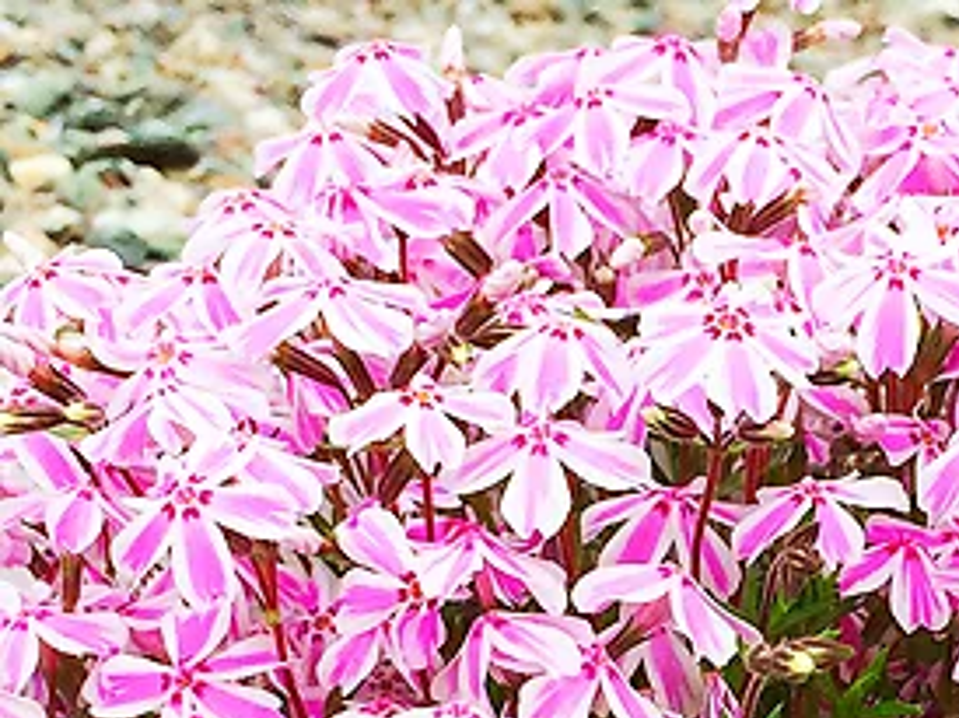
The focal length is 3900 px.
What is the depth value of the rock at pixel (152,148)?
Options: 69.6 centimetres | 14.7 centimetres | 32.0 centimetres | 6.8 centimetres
69.6 centimetres
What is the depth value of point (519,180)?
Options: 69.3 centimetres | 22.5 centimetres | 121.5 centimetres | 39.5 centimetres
39.5 centimetres
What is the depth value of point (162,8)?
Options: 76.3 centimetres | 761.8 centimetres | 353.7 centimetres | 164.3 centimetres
76.3 centimetres
